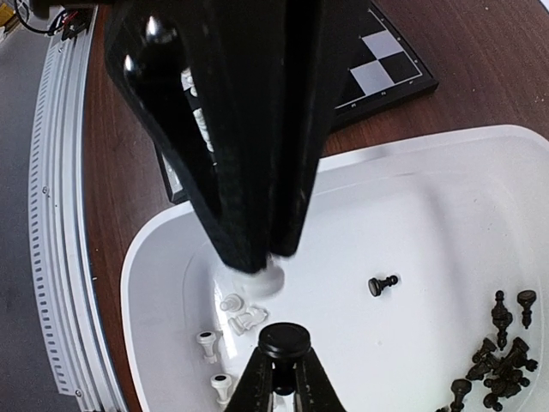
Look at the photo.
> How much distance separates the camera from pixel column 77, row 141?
31.9cm.
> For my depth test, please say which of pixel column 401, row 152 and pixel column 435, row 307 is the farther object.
Pixel column 435, row 307.
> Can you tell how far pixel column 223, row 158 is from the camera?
5.8cm.
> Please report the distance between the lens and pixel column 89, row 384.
25.5cm.
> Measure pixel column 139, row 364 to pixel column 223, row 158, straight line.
19.4cm.
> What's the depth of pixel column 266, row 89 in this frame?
5.1cm.
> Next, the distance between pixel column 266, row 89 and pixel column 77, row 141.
38.3cm.
